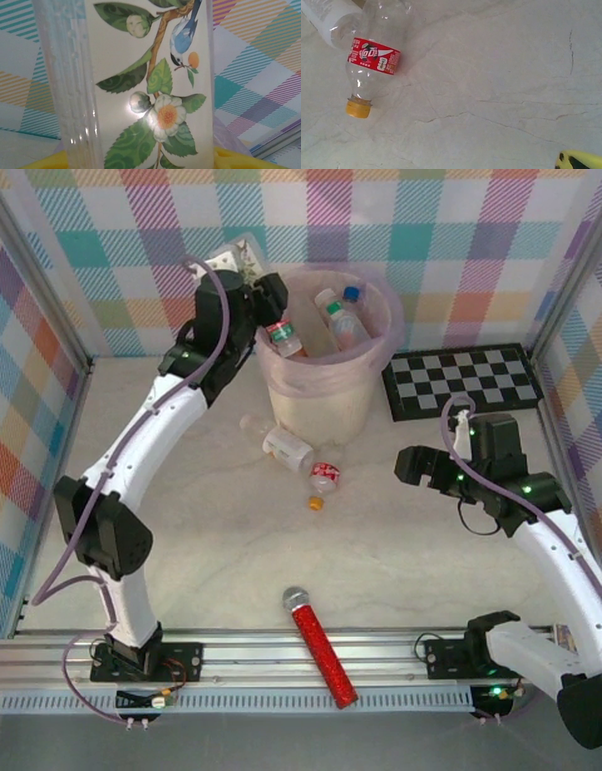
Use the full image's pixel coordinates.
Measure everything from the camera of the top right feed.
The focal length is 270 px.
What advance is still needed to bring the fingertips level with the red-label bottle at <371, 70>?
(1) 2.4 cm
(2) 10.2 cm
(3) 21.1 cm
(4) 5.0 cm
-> (3)
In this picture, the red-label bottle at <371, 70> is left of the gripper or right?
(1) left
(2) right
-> (1)
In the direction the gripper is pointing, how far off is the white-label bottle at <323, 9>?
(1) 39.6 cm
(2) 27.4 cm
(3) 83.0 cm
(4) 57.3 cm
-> (2)
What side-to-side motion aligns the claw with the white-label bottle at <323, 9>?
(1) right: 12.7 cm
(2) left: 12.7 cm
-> (2)
